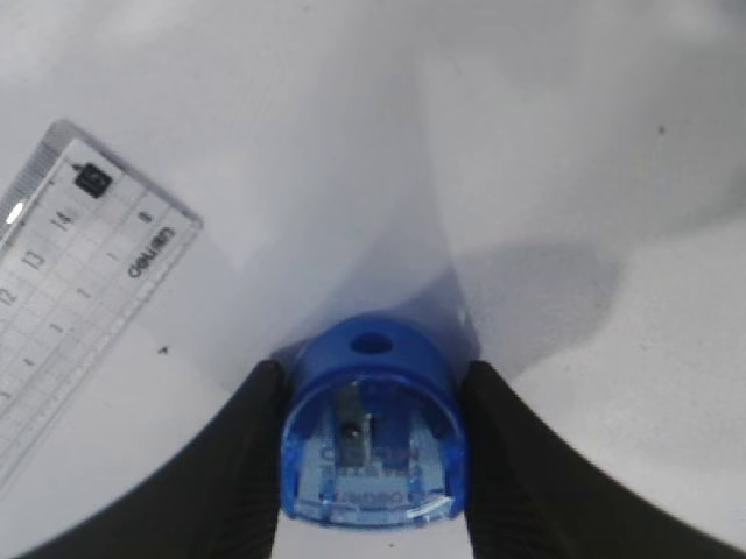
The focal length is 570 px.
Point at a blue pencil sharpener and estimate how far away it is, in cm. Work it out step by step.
Location: (371, 434)
Opposite edges: (374, 317), (374, 528)
Apparent size = 528 - 317 = 211 px
True size ~ 4.0 cm
Depth = focal length * true size / apparent size = 570 * 4.0 / 211 = 10.8 cm
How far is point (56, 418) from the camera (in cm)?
12.7
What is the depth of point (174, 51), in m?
0.094
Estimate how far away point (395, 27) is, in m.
0.092
